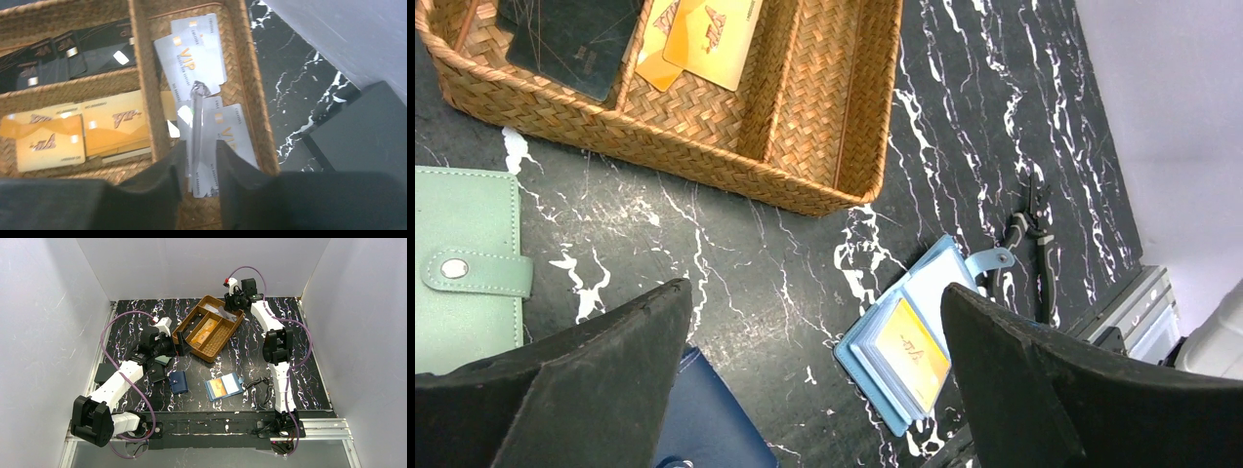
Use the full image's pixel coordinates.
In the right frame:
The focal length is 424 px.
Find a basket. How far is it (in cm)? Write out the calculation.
Location: (707, 156)
Endpoints: (456, 107), (890, 107)
Size in pixels = 890 - 456 = 434 px
Actual size ≈ 25.9 cm
Depth = focal length × actual size / size in pixels = 424 × 25.9 / 434 = 25.3 cm
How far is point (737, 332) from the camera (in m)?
0.298
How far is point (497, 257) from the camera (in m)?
0.210
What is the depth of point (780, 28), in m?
0.292
